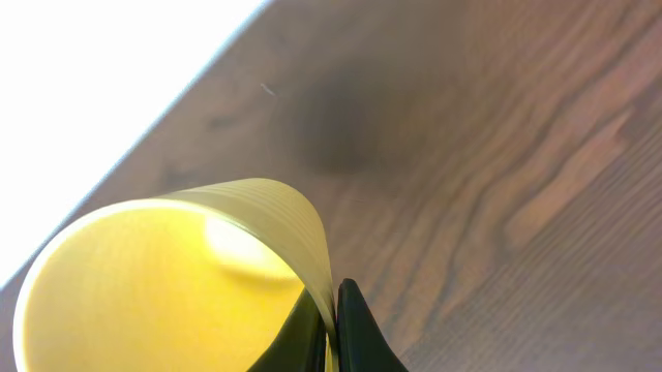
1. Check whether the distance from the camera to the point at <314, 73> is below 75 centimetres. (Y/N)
Y
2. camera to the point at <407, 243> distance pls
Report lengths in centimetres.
Approx. 25.5 centimetres
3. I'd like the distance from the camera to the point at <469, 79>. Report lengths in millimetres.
Approx. 269 millimetres
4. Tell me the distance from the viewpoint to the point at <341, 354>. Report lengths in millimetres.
Approx. 63 millimetres
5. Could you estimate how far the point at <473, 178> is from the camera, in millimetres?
Approx. 249 millimetres
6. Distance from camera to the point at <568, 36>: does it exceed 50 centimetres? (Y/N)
N
